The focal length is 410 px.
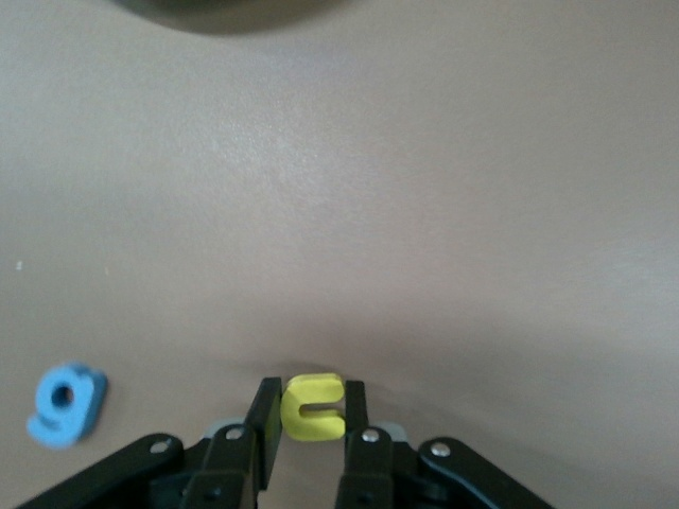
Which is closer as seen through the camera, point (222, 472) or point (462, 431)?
point (222, 472)

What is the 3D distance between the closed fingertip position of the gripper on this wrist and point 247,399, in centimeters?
3.1

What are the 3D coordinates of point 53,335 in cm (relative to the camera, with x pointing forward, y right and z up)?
(17.9, -12.7, -3.5)

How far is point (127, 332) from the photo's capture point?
0.580ft

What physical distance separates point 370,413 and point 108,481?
101mm

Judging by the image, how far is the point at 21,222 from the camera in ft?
0.59

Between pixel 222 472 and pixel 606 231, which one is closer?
pixel 222 472

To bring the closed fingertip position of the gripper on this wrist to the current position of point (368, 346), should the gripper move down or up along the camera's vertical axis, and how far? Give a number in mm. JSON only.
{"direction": "up", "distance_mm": 22}

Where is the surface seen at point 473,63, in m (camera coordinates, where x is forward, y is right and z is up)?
(0.169, 0.054, 0.080)

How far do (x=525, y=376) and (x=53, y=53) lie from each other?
0.24m

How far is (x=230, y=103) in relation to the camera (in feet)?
0.57

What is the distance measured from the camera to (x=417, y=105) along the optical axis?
0.17 meters

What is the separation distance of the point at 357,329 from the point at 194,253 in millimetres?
76

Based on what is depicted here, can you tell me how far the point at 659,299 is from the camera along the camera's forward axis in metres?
0.17

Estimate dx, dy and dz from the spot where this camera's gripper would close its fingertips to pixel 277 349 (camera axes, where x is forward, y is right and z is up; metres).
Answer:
(0.009, -0.017, 0.020)

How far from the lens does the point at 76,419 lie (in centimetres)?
16.9

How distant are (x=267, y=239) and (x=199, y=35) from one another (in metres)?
0.09

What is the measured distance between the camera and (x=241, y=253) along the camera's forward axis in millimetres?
174

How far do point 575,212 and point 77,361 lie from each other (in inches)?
8.68

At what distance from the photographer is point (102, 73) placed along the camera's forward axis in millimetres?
177

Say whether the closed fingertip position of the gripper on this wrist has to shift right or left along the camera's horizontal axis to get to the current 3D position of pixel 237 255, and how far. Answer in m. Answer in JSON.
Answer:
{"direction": "left", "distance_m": 0.034}

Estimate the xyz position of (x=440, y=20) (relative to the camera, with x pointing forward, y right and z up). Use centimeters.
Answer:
(17.0, 4.1, 9.8)

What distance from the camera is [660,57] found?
0.541 feet

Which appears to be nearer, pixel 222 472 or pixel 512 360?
pixel 222 472

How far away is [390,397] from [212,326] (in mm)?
81
